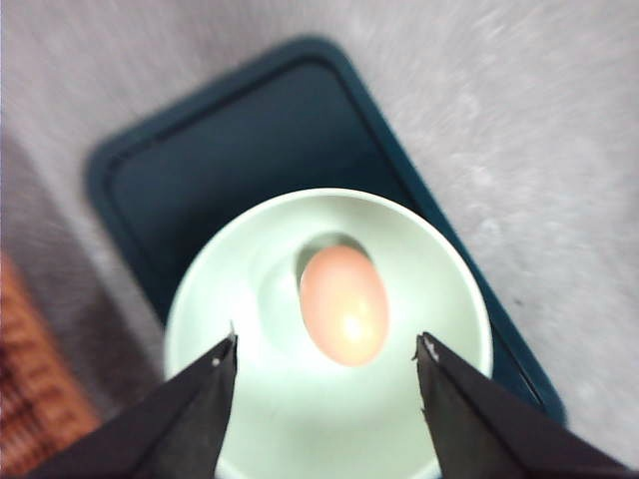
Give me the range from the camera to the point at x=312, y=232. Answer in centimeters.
roughly 23.1 cm
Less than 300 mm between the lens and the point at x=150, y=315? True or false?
true
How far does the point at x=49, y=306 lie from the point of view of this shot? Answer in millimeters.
roughly 246 mm
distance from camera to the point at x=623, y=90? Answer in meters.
roughly 0.276 m
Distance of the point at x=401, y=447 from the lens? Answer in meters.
roughly 0.213 m
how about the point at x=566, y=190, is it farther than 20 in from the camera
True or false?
false
